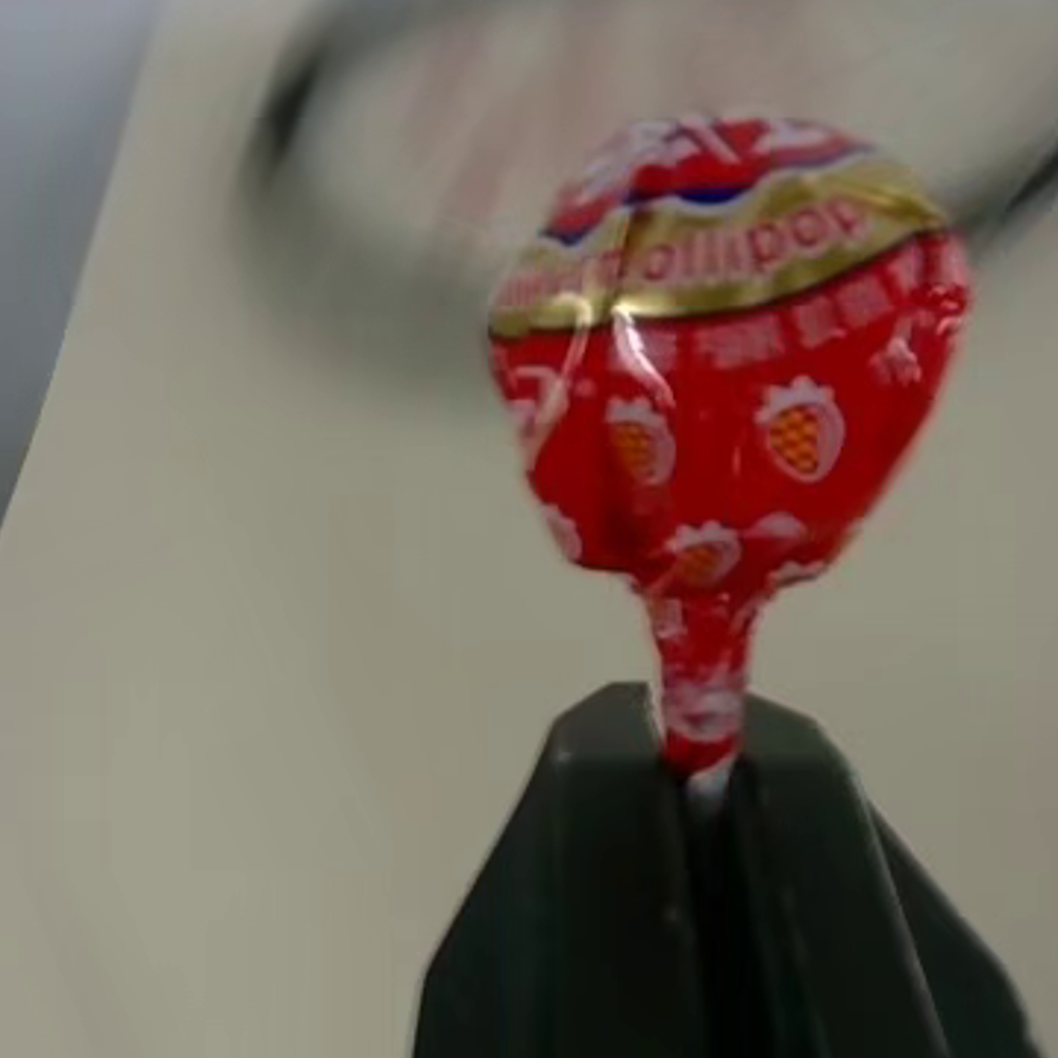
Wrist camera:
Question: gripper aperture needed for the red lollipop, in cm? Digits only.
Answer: 2.8

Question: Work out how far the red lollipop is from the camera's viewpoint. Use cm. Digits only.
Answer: 7.2

